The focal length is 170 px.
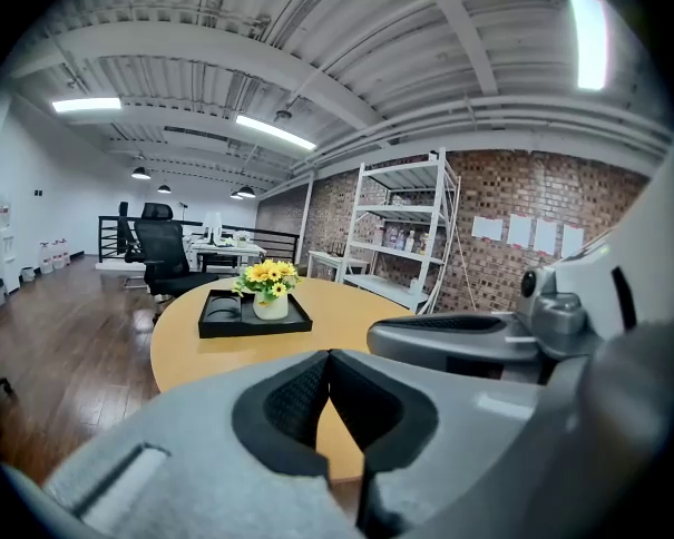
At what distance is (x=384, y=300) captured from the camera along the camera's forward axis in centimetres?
95.2

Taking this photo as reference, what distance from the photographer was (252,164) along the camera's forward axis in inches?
161.95

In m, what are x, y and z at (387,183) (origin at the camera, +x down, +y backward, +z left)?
(-1.145, -2.052, -0.670)

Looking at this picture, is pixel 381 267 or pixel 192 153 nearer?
pixel 381 267

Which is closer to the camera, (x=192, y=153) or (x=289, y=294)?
(x=289, y=294)

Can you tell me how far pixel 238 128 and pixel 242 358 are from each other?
3716 millimetres

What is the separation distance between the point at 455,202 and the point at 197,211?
21.682 feet

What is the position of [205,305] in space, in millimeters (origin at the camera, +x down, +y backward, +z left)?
(106, -406, 383)

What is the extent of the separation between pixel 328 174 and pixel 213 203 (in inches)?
162.34

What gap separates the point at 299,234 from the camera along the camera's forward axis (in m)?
4.318

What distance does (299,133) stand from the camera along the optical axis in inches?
105.37

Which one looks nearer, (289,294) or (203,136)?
(289,294)

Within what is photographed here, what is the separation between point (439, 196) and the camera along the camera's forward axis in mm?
1227

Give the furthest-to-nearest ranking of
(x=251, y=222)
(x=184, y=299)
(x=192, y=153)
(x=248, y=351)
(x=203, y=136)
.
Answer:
(x=251, y=222) > (x=192, y=153) > (x=203, y=136) > (x=184, y=299) > (x=248, y=351)

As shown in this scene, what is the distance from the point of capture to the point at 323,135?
2.699 meters

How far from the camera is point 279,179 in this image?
486.8 centimetres

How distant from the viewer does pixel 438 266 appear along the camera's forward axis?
1819mm

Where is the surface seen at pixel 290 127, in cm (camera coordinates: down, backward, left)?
(-263.3, -249.1, 83.3)

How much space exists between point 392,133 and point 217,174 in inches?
217.04

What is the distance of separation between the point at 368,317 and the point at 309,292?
32.8 centimetres

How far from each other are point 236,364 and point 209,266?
3839mm

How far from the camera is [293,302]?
62.2 centimetres

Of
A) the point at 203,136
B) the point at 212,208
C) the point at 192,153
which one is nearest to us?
the point at 203,136
